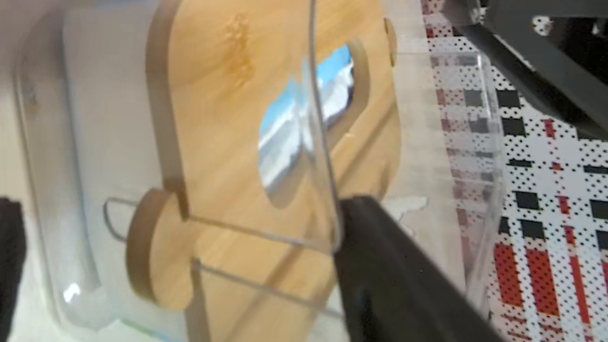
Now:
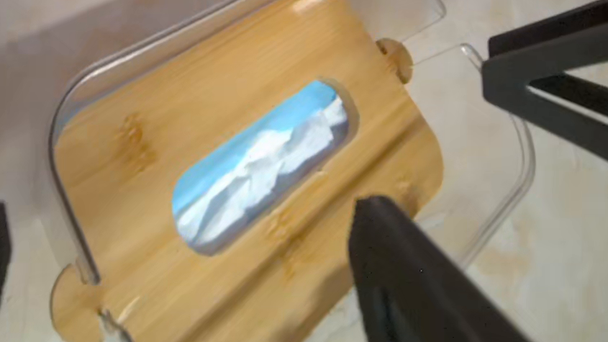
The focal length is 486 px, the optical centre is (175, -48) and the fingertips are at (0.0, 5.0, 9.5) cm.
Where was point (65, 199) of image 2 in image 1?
[168, 99]
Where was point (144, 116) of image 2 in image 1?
[249, 21]
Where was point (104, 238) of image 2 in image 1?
[203, 164]
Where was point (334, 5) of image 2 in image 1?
out of view
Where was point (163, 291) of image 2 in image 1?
[243, 243]
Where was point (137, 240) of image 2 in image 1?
[229, 173]
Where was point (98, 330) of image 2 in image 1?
[188, 285]
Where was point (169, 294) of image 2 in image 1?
[248, 246]
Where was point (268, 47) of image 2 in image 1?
out of view
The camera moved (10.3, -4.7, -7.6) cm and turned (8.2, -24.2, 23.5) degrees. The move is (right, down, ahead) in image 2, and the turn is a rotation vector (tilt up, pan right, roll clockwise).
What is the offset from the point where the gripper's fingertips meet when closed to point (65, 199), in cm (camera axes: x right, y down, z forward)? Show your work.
In image 1: (168, 99)
Lens distortion: small
With the camera's turn undone = (168, 99) rotated by (-8.2, 24.2, -23.5) degrees = (476, 143)
Parallax in x = 476 - 65 = 411 px
Pixels from centre = 476 - 175 = 301 px
Depth = (focal length * move right - pixels from centre * move ahead) / parallax = (486 * 10.3 - 301 * (-7.6)) / 411 = (5005.8 - (-2287.6)) / 411 = 7293.4 / 411 = 17.7 cm
Right of the camera ≈ -4.0 cm
Down from the camera ≈ 8.5 cm
Offset = (right, down, depth) - fingertips = (-4.0, 8.5, 17.7) - (0.0, 5.0, 9.5) = (-4.0, 3.5, 8.2) cm
Would closing now pinch that exact spot? no
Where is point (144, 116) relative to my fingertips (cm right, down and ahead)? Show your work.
In image 1: (249, 21)
Lens distortion: small
With the camera's turn undone = (249, 21) rotated by (-8.2, 24.2, -23.5) degrees = (534, 21)
Parallax in x = 534 - 144 = 390 px
Pixels from centre = 534 - 175 = 359 px
Depth = (focal length * move right - pixels from centre * move ahead) / parallax = (486 * 10.3 - 359 * (-7.6)) / 390 = (5005.8 - (-2728.4)) / 390 = 7734.2 / 390 = 19.8 cm
Right of the camera ≈ -1.3 cm
Down from the camera ≈ 6.2 cm
Offset = (right, down, depth) - fingertips = (-1.3, 6.2, 19.8) - (0.0, 5.0, 9.5) = (-1.3, 1.2, 10.3) cm
Would closing now pinch that exact spot? no
